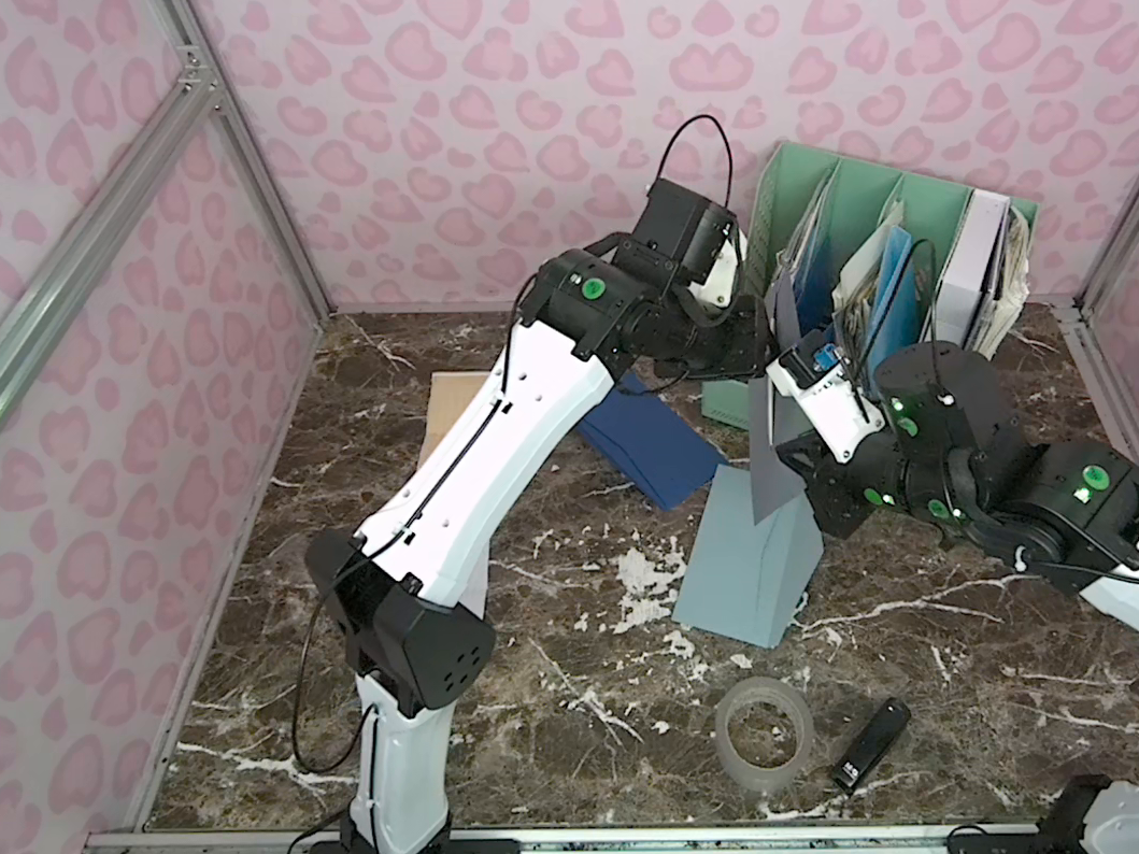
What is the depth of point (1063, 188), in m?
1.122
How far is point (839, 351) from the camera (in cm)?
56.3
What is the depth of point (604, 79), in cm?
99.7
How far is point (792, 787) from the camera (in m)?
0.803
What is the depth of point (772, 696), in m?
0.837
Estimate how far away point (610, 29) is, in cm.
95.2
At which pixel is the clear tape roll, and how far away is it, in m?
(765, 727), 0.845 m
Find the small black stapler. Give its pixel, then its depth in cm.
(874, 739), 80.9 cm
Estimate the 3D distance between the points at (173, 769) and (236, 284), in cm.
57.8
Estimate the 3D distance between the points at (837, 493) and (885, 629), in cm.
39.2
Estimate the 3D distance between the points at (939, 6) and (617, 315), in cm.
67.6
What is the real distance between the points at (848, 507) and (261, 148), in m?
0.895
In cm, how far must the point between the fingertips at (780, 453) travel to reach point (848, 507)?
10.4
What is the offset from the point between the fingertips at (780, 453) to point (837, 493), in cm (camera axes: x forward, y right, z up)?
-9.8, 2.8, -2.0
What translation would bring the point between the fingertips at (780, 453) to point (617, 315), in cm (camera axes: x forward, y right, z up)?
-18.7, -12.9, 10.5
